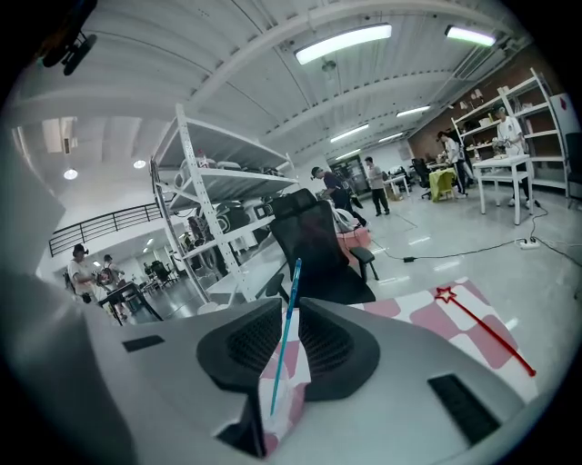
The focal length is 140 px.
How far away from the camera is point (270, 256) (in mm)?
1434

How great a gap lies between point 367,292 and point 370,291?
17mm

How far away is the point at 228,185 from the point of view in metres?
1.109

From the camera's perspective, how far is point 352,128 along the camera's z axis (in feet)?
12.608

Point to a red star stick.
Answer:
(492, 333)

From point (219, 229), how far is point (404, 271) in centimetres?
171.5

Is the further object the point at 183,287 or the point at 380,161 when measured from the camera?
the point at 380,161

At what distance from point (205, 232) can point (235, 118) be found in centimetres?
225.5

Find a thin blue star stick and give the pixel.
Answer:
[285,338]

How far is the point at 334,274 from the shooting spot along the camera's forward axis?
0.981m

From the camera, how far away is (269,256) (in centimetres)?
145.1

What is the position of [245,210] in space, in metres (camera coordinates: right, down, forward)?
(-0.447, -0.208, 1.289)

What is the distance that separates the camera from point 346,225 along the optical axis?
4.614ft

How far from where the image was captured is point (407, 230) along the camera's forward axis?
1.897 meters

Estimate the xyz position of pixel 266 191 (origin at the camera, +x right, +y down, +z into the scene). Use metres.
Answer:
(-0.378, -0.635, 2.084)

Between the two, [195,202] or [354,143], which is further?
[354,143]

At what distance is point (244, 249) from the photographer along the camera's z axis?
176.18 inches

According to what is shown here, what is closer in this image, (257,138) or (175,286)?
(257,138)

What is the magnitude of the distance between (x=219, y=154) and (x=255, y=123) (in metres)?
1.761
